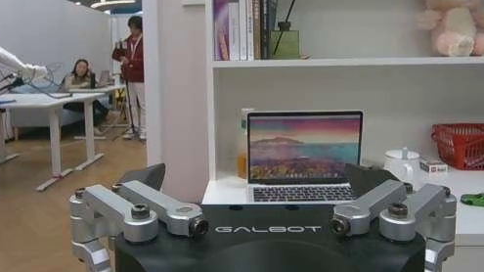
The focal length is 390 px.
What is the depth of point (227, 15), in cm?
113.0
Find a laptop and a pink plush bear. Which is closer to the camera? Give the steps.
Laptop: pixel (300, 151), depth ~ 100.8 cm
Pink plush bear: pixel (455, 18), depth ~ 117.2 cm
Depths: 100.8 < 117.2
Answer: laptop
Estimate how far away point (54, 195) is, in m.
3.07
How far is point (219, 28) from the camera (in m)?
1.13
